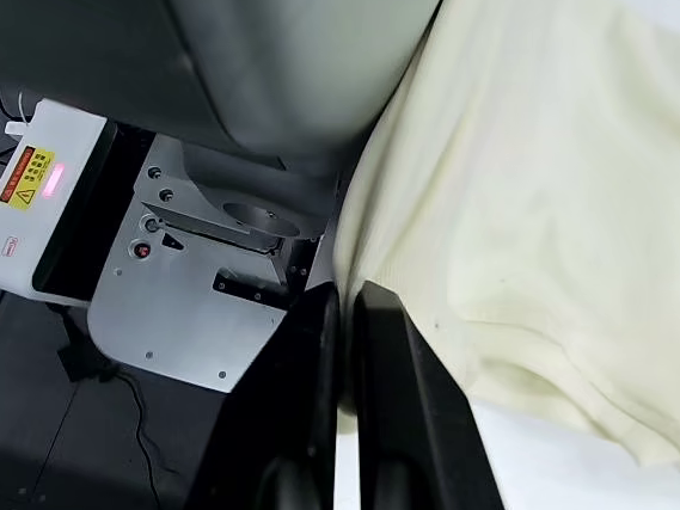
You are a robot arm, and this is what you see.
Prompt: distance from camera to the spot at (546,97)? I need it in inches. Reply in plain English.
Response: The spot at (546,97) sits 7.3 inches from the camera.

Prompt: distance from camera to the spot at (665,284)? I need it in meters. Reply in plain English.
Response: In this image, the depth of the spot at (665,284) is roughly 0.177 meters.

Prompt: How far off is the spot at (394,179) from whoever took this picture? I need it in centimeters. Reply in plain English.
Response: The depth of the spot at (394,179) is 10.0 centimeters.

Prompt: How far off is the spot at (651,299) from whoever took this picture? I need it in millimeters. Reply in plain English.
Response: The spot at (651,299) sits 177 millimeters from the camera.

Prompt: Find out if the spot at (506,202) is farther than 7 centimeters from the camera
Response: Yep

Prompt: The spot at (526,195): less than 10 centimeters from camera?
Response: Nope

